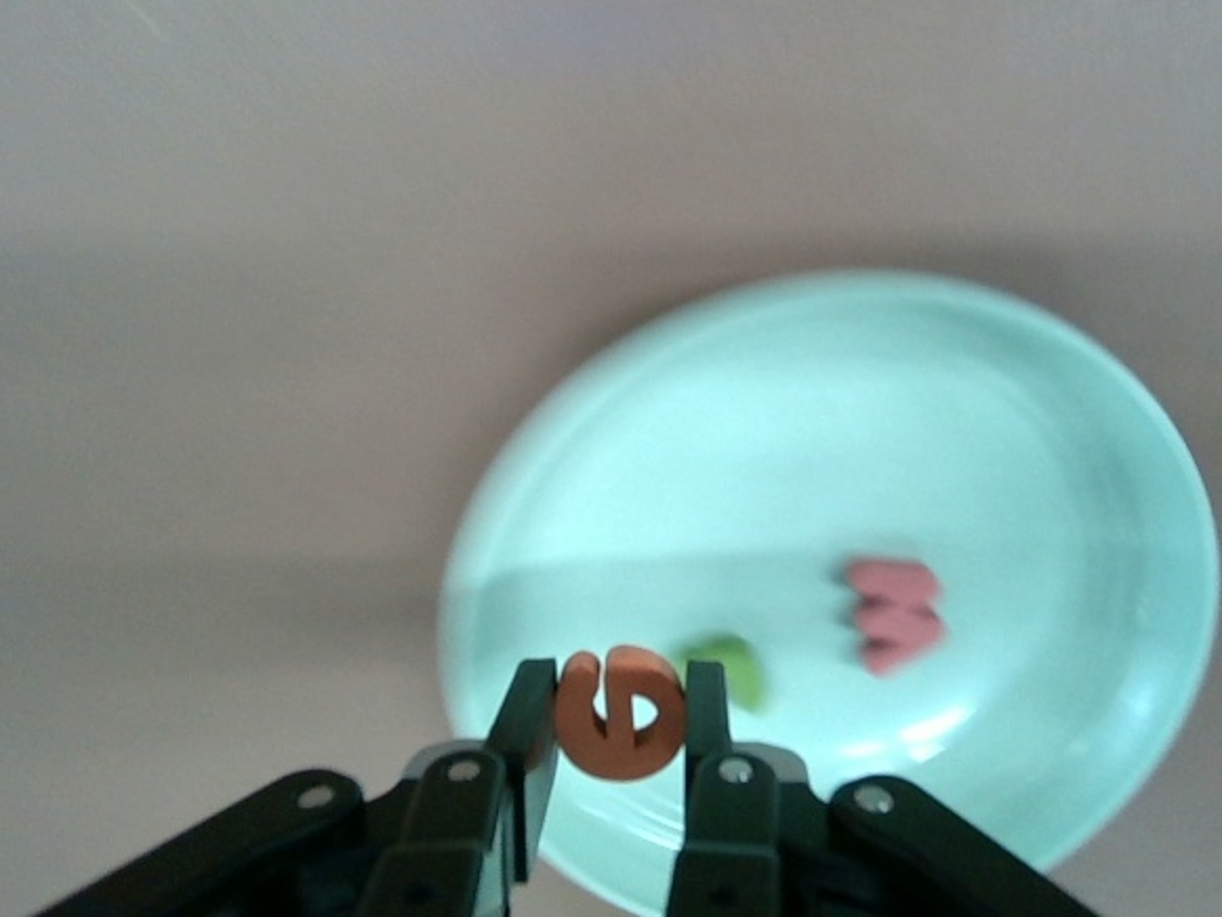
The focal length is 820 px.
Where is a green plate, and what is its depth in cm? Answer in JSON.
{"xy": [791, 428], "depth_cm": 20.5}
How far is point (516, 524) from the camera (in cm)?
19.9
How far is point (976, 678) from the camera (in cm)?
23.3
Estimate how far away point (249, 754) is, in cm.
23.4
